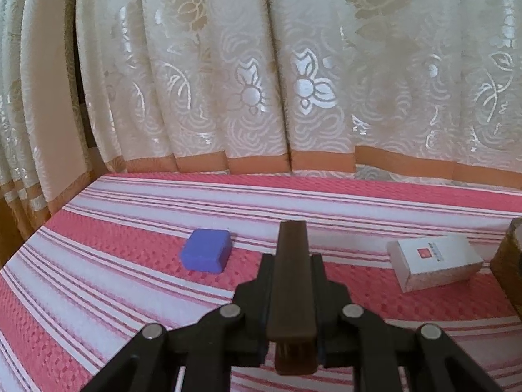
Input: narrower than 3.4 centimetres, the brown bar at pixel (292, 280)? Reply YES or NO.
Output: YES.
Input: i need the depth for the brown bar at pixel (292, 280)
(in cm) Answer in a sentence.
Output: That's 9.6 centimetres.
